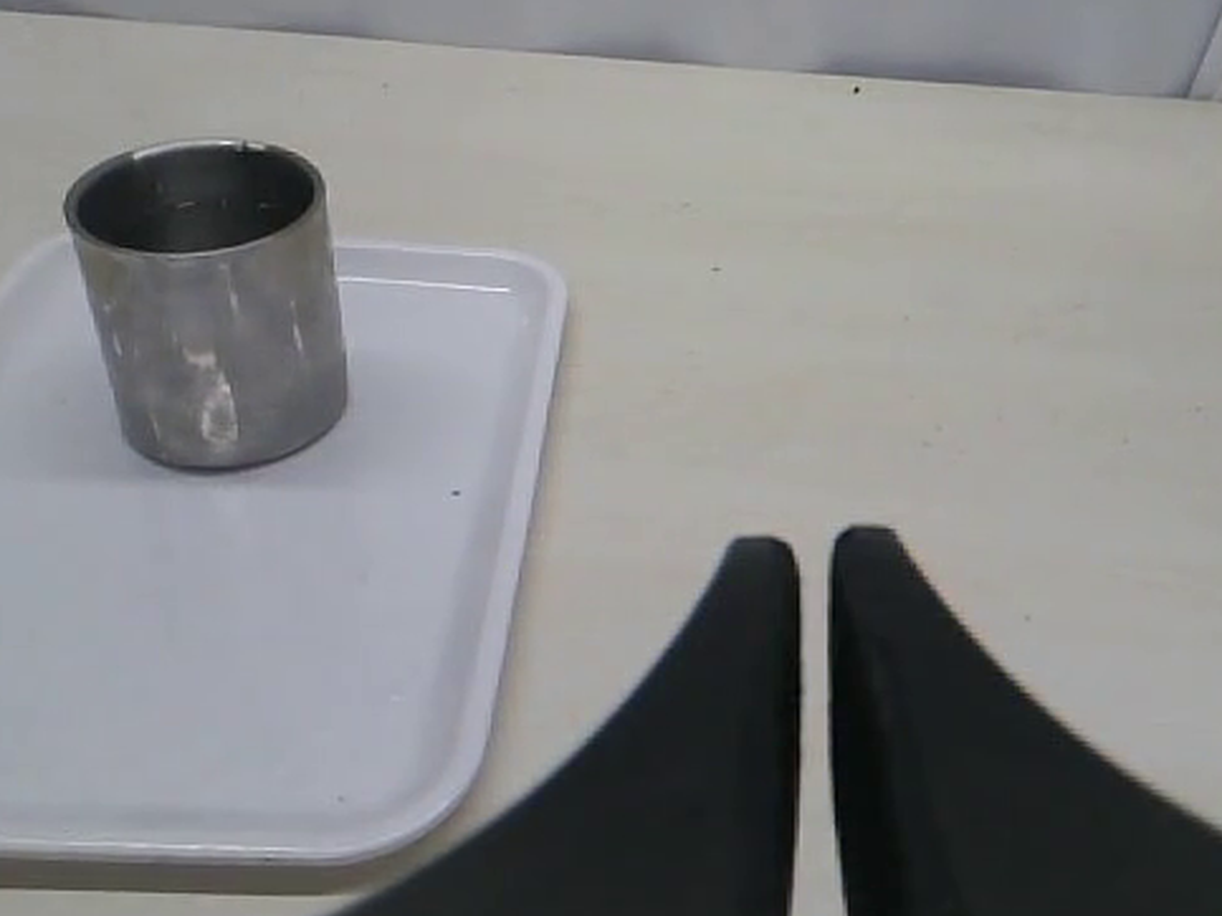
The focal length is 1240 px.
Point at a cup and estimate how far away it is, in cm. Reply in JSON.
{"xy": [203, 304], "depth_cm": 37.2}
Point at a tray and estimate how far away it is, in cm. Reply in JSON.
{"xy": [208, 661], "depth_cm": 34.0}
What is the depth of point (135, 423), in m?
0.396
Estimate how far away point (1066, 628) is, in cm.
38.4
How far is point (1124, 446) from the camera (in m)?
0.463
